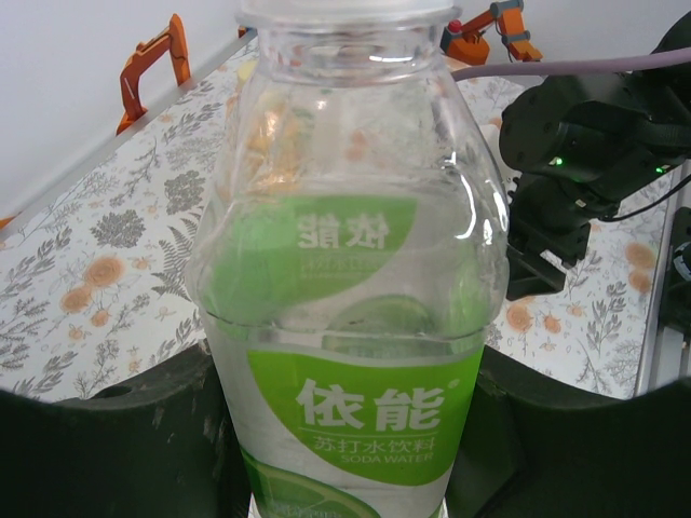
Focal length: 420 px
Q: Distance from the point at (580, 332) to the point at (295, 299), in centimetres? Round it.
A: 50 centimetres
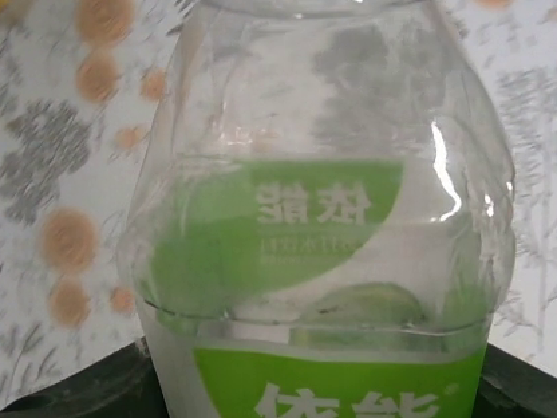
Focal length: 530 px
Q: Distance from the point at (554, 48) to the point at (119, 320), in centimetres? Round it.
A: 32 centimetres
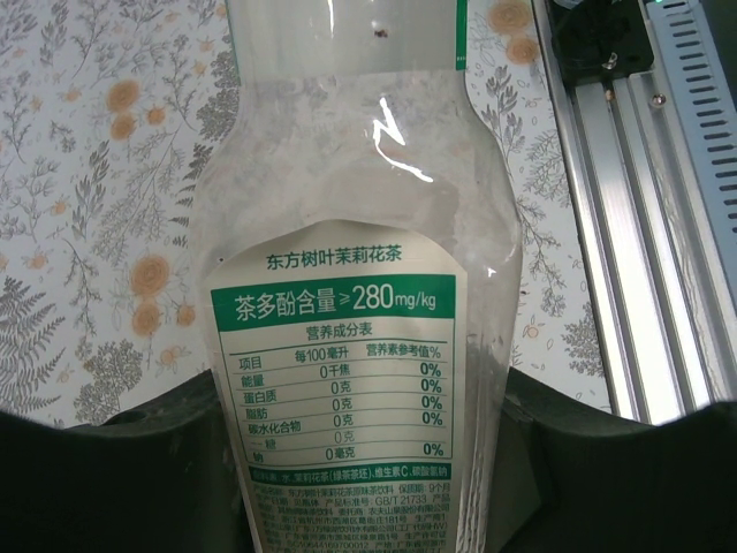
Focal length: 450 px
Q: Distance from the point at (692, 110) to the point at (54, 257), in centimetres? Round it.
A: 59 centimetres
